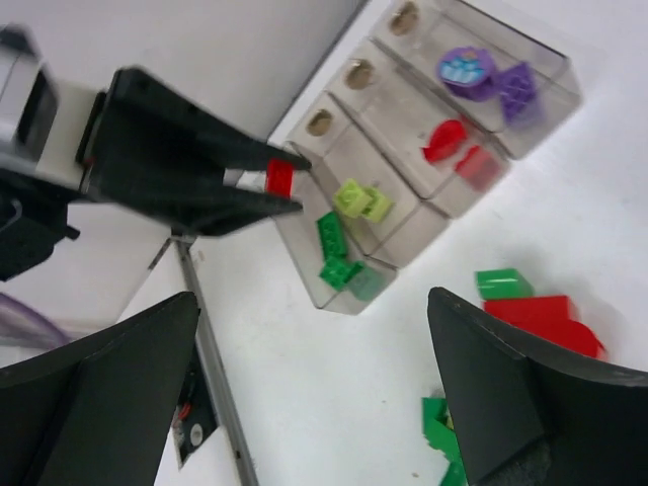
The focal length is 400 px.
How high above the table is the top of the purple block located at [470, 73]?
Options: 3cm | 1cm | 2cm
3cm
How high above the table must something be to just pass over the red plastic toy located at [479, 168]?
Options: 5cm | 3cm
5cm
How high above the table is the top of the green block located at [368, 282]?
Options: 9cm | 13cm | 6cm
6cm
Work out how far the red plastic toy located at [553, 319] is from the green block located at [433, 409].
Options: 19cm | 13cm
13cm
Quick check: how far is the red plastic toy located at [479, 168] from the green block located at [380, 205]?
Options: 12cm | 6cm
12cm
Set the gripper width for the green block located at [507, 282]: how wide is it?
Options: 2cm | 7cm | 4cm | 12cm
2cm
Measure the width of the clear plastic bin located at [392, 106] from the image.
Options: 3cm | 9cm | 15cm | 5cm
9cm
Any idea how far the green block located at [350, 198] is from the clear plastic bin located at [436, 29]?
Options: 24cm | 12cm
24cm
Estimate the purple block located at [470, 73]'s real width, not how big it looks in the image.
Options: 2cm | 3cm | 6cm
6cm
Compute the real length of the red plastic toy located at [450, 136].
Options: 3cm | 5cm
5cm
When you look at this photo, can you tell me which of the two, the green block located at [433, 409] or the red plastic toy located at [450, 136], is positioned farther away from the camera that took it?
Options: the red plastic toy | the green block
the red plastic toy
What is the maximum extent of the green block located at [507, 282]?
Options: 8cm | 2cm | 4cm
4cm
